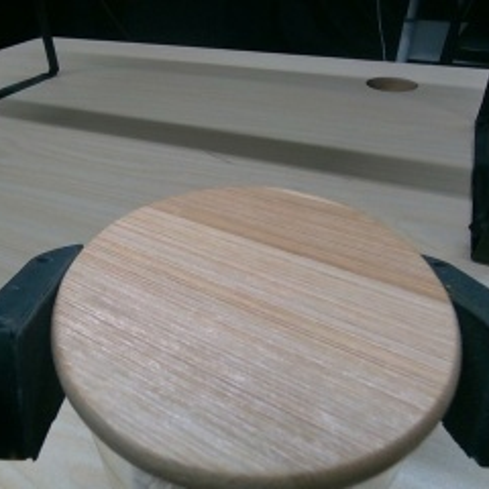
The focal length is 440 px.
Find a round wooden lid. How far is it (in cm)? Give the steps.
Pixel: (257, 349)
Endpoints: (51, 337), (457, 337)
Apparent size = 457 - 51 = 406 px
Actual size ≈ 5.5 cm
Distance = focal length · actual size / apparent size = 440 · 5.5 / 406 = 6.0 cm
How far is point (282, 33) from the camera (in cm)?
221.2
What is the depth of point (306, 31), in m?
2.16
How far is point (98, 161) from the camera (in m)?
0.34
